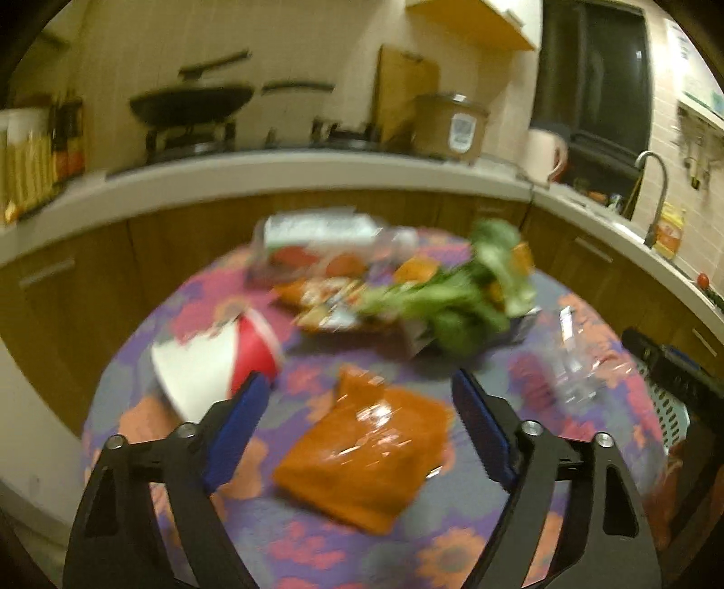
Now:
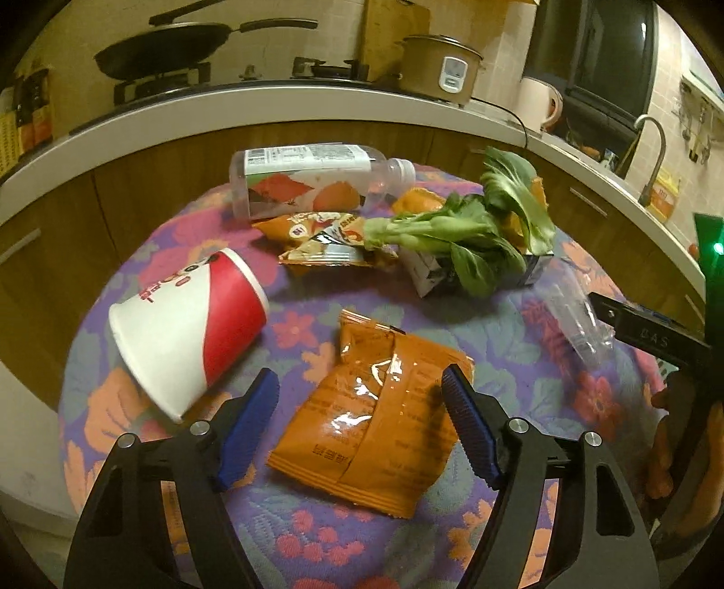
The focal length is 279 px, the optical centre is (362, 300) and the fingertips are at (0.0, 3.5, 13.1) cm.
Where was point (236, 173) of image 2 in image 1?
[258, 241]
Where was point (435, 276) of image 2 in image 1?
[425, 338]
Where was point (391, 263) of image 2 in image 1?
[387, 326]
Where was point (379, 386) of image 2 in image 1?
[369, 425]
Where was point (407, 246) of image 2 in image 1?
[401, 312]
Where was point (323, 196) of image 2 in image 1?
[333, 265]
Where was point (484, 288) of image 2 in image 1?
[469, 348]
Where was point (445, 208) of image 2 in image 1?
[434, 278]
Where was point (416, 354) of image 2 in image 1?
[403, 402]
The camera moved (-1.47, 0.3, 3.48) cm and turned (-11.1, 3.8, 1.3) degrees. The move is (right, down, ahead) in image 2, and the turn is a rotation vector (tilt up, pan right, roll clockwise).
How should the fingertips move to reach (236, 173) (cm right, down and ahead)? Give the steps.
In image 1: (258, 241)
Lens distortion: too large to triangulate
Depth by eye ≈ 19.7 cm
Right of the camera ≈ -10.4 cm
Down from the camera ≈ -10.5 cm
Offset = (right, down, depth) − fingertips = (-10.4, -10.5, 19.7) − (0.0, 3.5, 13.1) = (-10.4, -14.0, 6.6) cm
Between the fingers? no
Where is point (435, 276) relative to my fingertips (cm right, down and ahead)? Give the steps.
In image 1: (425, 338)
Lens distortion: small
With the camera's turn undone = (425, 338) rotated by (11.1, -3.8, -1.3) degrees = (406, 282)
Parallax in x = 406 − 435 = -29 px
Pixels from centre = 406 − 362 = 44 px
Depth = (focal length × move right − pixels from centre × move ahead) ÷ parallax = (279 × (-1.47) − 44 × 3.48) ÷ (-29) = (-410.13 − 153.12) ÷ (-29) = -563.25 ÷ (-29) = 19.4 cm
Right of the camera ≈ 5.3 cm
Down from the camera ≈ -1.7 cm
Offset = (right, down, depth) − fingertips = (5.3, -1.7, 19.4) − (0.0, 3.5, 13.1) = (5.3, -5.2, 6.3) cm
Between the fingers? no
